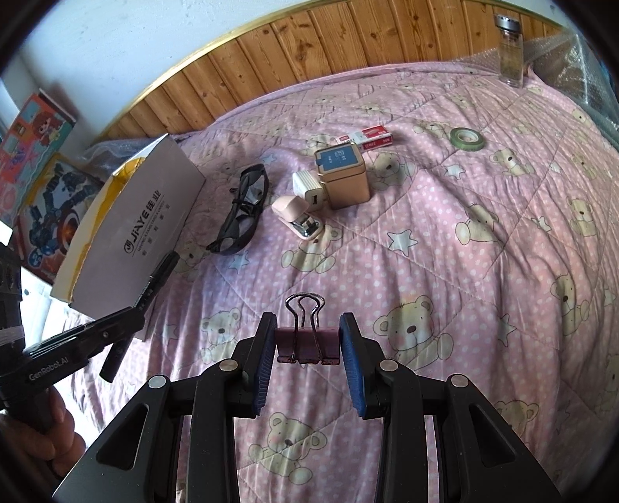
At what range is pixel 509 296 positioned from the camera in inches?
5.69

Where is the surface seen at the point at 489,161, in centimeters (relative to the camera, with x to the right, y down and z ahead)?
(22.0, -11.1, 21.9)

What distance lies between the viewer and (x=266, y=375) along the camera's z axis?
8.6 centimetres

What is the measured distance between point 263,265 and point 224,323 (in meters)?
0.073

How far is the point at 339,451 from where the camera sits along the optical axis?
0.131 m

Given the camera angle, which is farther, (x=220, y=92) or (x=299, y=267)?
(x=220, y=92)

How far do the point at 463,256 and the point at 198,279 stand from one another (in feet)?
0.938

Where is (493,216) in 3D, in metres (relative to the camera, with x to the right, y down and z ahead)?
(0.182, -0.036, 0.186)

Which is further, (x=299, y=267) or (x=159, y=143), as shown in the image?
(x=159, y=143)

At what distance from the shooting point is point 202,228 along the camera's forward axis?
1.070ft

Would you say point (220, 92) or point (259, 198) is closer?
point (259, 198)

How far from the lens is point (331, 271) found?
0.714ft

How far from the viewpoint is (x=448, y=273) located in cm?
17.7

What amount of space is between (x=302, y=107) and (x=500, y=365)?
529mm

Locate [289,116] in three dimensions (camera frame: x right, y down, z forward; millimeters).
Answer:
(-39, -274, 435)

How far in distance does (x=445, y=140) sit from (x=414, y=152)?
0.176ft

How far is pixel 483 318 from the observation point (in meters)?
0.144

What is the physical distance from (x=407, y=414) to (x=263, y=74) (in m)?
0.677

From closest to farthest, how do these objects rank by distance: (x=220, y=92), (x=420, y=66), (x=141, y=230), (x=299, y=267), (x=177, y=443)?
(x=177, y=443) < (x=299, y=267) < (x=141, y=230) < (x=420, y=66) < (x=220, y=92)

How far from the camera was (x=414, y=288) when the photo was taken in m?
0.182

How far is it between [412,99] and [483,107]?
0.134 metres

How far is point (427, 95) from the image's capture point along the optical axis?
0.336 m

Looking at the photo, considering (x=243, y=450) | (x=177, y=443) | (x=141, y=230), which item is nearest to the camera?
(x=177, y=443)
